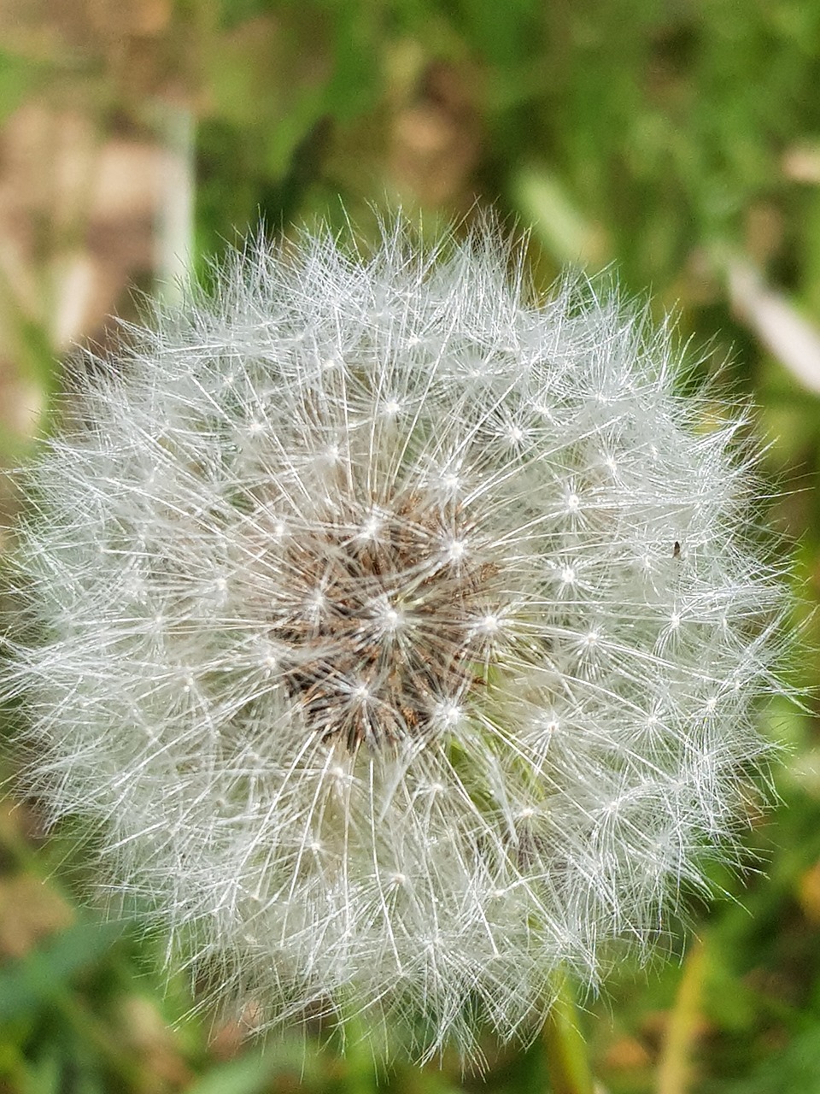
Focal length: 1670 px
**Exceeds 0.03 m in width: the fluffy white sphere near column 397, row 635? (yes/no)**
yes

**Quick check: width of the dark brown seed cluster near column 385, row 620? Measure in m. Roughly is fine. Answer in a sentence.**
The breadth of the dark brown seed cluster near column 385, row 620 is about 0.01 m.

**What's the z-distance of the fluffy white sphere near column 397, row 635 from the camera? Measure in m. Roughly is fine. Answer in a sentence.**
The fluffy white sphere near column 397, row 635 lies at roughly 0.09 m from the camera.

